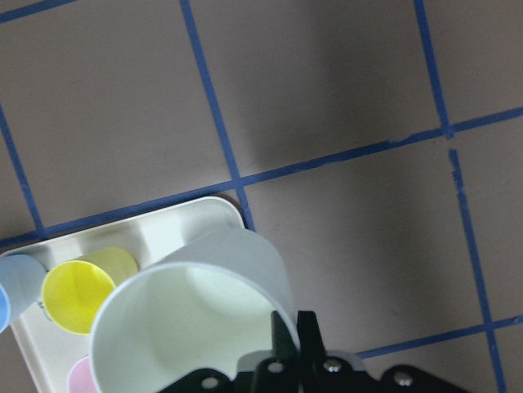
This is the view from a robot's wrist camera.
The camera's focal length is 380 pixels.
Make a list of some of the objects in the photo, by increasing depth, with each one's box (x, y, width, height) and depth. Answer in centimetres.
light blue cup: [0, 255, 46, 78], 40.1 cm
yellow cup: [42, 247, 96, 88], 40.4 cm
white tray: [2, 196, 242, 197], 46.6 cm

